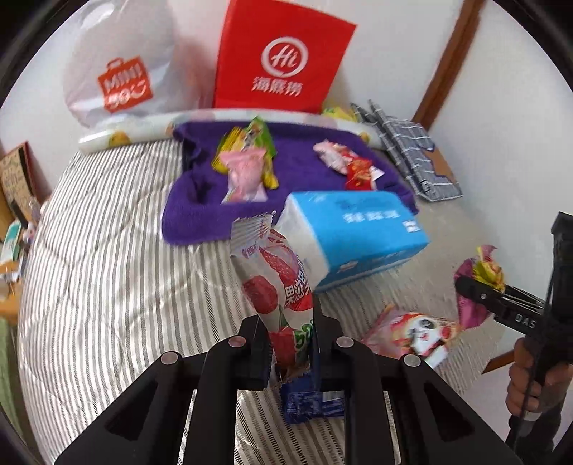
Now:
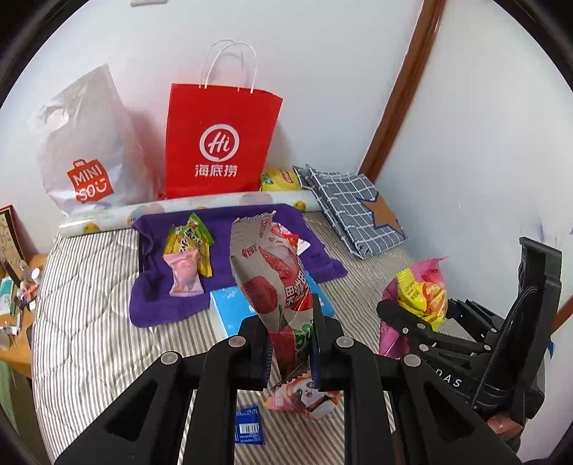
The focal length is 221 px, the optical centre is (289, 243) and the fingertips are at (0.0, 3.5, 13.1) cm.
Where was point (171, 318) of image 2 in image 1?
[223, 234]
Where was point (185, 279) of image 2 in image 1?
[247, 184]
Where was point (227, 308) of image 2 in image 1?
[316, 214]
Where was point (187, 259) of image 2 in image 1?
[251, 160]
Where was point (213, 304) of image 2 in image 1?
[292, 210]
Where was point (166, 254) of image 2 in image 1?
[223, 151]
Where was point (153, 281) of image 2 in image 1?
[199, 187]
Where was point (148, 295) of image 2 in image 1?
[193, 201]
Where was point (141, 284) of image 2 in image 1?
[184, 187]
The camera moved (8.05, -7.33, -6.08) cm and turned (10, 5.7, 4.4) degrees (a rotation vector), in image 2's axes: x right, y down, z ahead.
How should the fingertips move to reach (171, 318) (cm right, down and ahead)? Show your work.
In image 1: (223, 234)
Lens distortion: too large to triangulate
Estimated depth ≈ 26.2 cm
Right of the camera ≈ -16.4 cm
Down from the camera ≈ 10.4 cm
From the fingertips = (right, down, depth) - fingertips = (-16.4, 10.4, 26.2) - (0.0, 3.5, 13.1) = (-16.4, 6.9, 13.1) cm
Between the fingers? no
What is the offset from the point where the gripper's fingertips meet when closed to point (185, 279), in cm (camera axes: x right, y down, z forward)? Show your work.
In image 1: (247, 184)
Lens distortion: too large to triangulate
Estimated depth ≈ 29.8 cm
Right of the camera ≈ -15.5 cm
Down from the camera ≈ 5.4 cm
From the fingertips = (right, down, depth) - fingertips = (-15.5, 5.4, 29.8) - (0.0, 3.5, 13.1) = (-15.5, 1.9, 16.7) cm
Between the fingers? no
